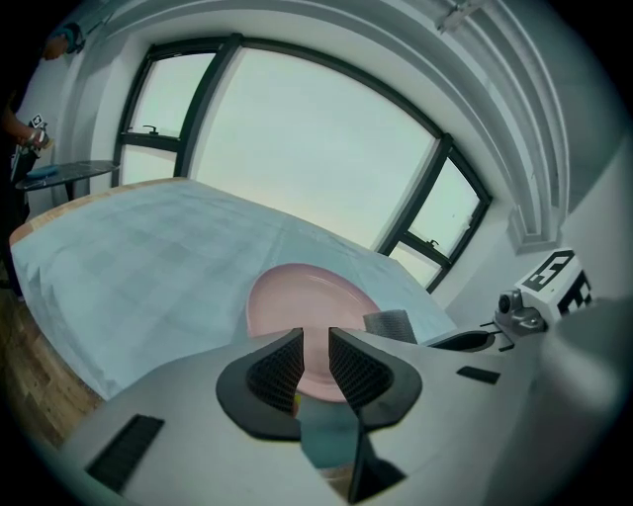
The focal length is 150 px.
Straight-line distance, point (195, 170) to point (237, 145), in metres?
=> 0.372 metres
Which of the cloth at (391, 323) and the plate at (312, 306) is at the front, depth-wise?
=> the cloth
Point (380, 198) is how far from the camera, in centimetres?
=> 100.6 centimetres
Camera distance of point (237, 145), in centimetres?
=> 78.1 centimetres
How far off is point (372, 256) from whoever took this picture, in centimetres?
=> 71.4 centimetres
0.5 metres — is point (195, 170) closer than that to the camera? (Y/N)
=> N
